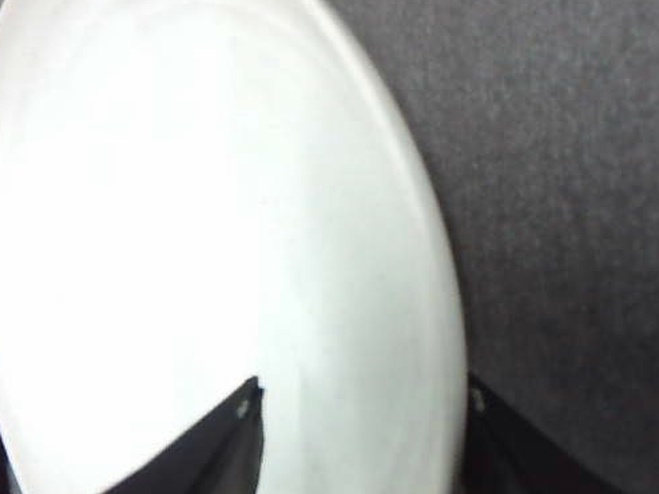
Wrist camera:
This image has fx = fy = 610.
Quick one: the spot at pixel column 102, row 92 or the spot at pixel column 353, row 123, which is farther out from the camera?
The spot at pixel column 102, row 92.

What is the distance between the camera and the spot at pixel column 86, row 269?
220 millimetres.

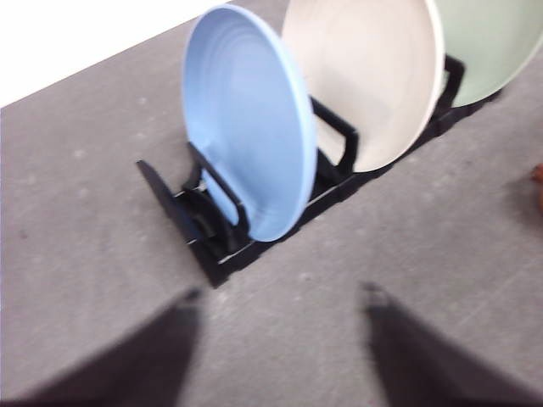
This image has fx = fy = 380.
Quick one: the spot at pixel column 111, row 236 or the spot at pixel column 59, row 162, which is farther out from the camera?
The spot at pixel column 59, row 162.

What is the distance between the camera and the spot at pixel column 209, row 393?
312 millimetres.

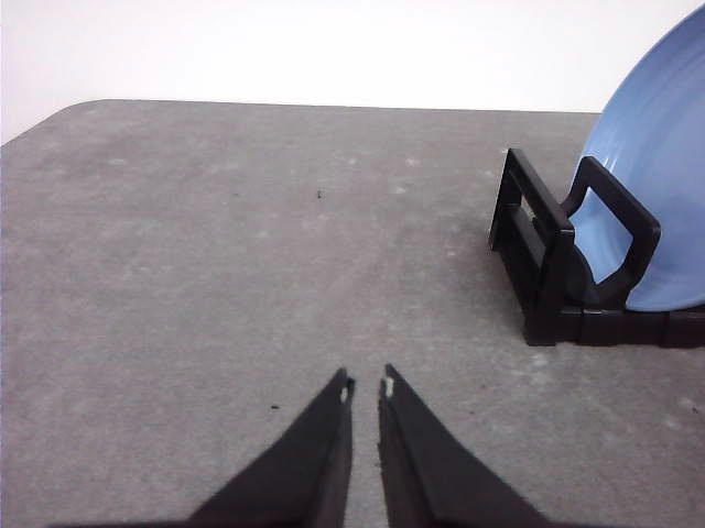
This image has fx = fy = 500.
Quick one: the spot at pixel column 36, row 219 or the spot at pixel column 190, row 392, which is farther out from the camera?
The spot at pixel column 36, row 219.

What is the distance between the camera and the spot at pixel column 4, row 223?
409 millimetres.

